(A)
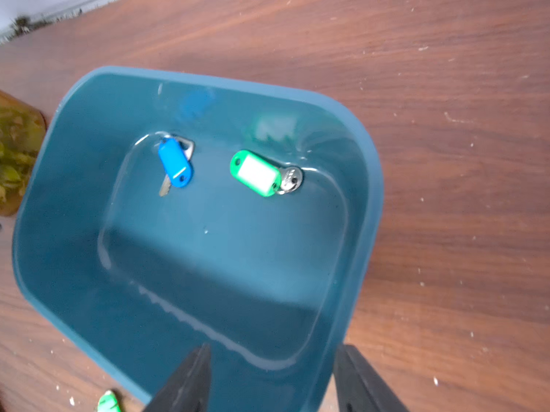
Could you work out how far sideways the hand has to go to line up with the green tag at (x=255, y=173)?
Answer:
Left 0.5 cm
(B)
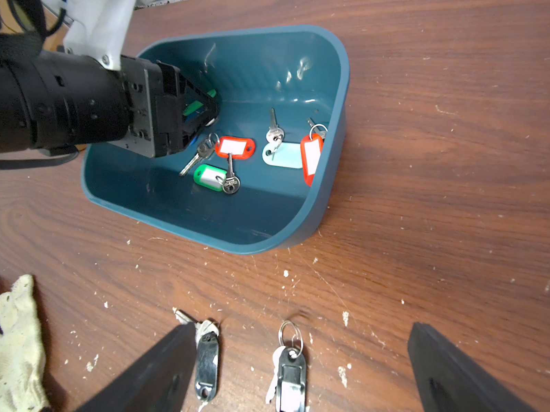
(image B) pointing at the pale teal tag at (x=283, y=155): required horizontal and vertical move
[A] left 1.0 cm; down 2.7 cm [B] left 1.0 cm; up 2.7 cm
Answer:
B
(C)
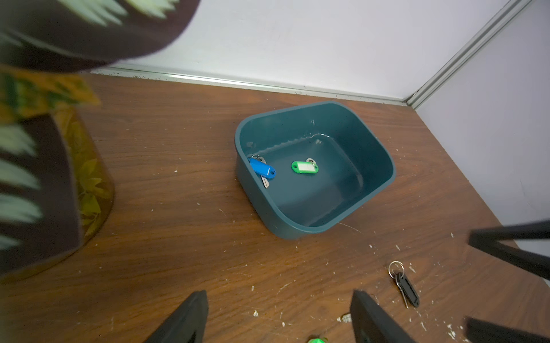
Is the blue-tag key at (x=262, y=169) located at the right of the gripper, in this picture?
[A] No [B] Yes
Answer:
A
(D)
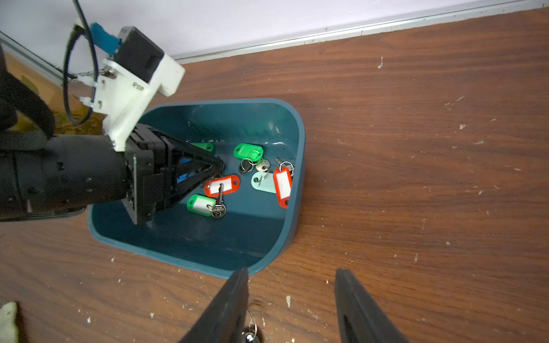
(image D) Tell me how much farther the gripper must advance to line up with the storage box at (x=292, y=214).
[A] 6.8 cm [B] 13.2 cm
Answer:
A
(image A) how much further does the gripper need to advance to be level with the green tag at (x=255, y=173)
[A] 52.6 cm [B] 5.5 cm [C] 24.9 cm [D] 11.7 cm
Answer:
D
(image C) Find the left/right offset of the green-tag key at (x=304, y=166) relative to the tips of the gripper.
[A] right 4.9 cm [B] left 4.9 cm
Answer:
A
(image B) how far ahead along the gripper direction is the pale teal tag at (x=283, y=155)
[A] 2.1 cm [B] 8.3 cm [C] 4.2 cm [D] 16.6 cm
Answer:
D
